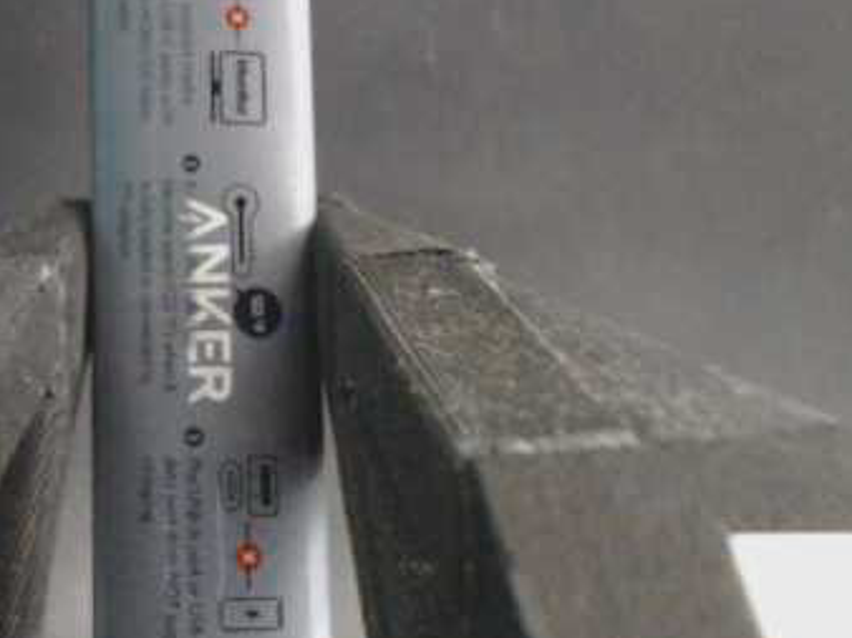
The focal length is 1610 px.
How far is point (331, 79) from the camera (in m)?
0.25
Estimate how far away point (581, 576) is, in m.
0.08
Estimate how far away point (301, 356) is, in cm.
15.5
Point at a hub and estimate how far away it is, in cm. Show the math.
Pixel: (200, 92)
Edge pixels: (94, 200), (316, 200)
Span in the image = 316 - 94 = 222 px
Actual span ≈ 2.2 cm
Depth = focal length × actual span / span in the image = 1610 × 2.2 / 222 = 16.0 cm
